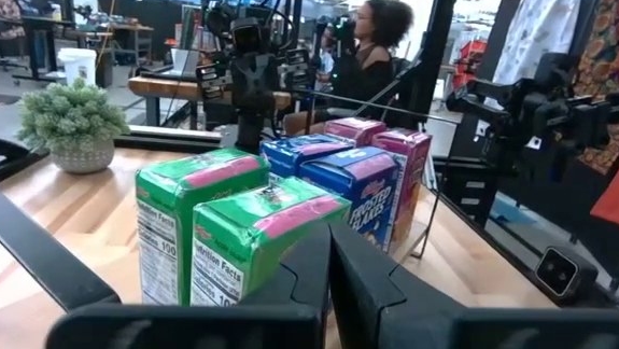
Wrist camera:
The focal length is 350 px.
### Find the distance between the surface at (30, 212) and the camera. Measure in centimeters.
I'd say 44.4 cm.

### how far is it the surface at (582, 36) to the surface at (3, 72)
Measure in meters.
~7.423 m

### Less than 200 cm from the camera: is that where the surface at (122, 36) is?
No

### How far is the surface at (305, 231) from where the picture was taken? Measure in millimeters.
Approximately 162 mm.

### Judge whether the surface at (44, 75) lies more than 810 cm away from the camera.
No

